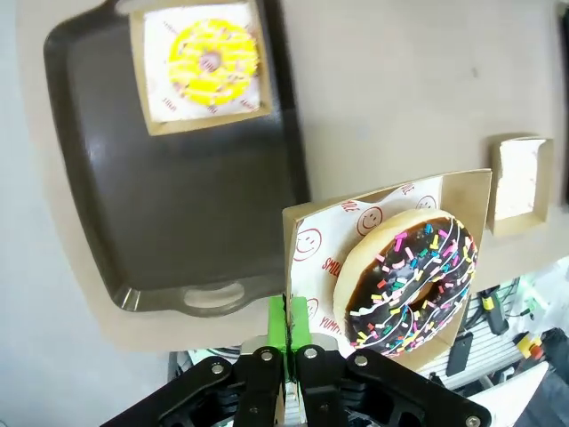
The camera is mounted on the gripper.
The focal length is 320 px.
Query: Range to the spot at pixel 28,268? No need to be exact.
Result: That's 1.29 m.
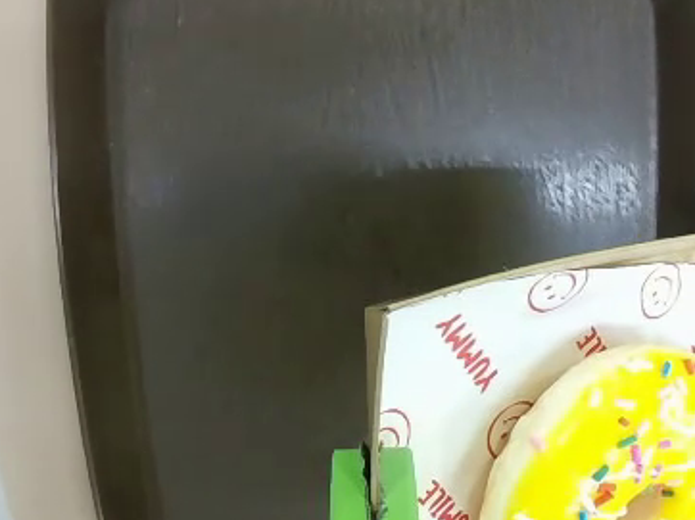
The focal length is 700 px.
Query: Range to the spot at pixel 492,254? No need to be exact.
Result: That's 0.31 m.
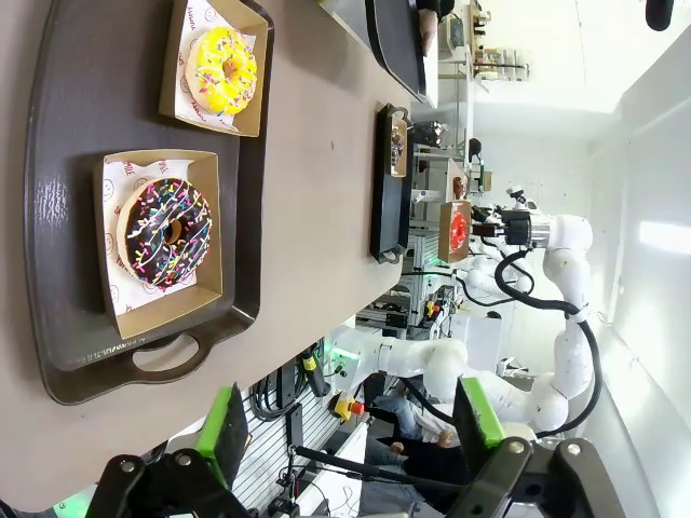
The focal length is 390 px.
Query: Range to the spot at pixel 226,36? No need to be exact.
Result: That's 0.33 m.
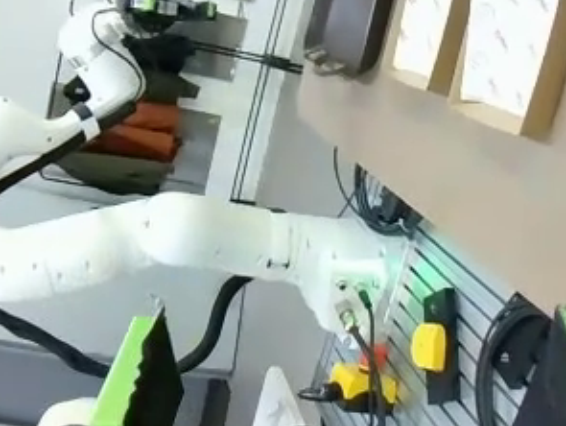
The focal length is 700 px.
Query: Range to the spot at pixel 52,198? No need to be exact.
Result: That's 4.17 m.
